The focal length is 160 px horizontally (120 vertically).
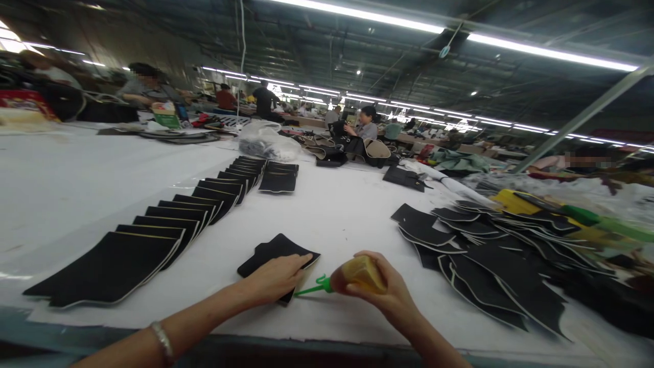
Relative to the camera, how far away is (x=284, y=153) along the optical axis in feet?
2.887

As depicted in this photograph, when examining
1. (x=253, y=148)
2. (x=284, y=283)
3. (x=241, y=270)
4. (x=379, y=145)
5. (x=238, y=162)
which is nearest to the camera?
(x=284, y=283)

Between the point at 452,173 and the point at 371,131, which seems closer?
the point at 452,173

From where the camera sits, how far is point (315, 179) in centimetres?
72.8

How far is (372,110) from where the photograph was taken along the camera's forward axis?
1829 mm

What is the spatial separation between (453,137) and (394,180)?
5.703m

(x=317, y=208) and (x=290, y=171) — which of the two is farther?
(x=290, y=171)

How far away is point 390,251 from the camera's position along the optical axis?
16.29 inches

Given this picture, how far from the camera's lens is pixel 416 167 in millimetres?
1205

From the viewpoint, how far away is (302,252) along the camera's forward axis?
0.352 m

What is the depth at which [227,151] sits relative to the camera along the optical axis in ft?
3.049

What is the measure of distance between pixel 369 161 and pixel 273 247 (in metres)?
0.956

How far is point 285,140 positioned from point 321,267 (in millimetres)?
778

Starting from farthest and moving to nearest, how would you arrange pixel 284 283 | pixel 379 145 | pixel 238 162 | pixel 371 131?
pixel 371 131 → pixel 379 145 → pixel 238 162 → pixel 284 283

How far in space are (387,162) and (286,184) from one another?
0.894 metres

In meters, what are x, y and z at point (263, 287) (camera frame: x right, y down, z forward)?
(-0.083, 0.185, 0.219)

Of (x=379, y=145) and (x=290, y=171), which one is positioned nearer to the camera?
(x=290, y=171)

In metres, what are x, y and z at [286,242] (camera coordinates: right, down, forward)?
(-0.087, 0.169, 0.360)

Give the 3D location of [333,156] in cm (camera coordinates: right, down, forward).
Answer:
(5.6, -25.6, 101.6)

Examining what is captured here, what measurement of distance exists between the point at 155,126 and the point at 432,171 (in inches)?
77.22

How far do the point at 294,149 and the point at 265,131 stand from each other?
187 mm

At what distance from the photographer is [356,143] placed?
100.8 cm

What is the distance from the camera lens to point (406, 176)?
91.8 cm
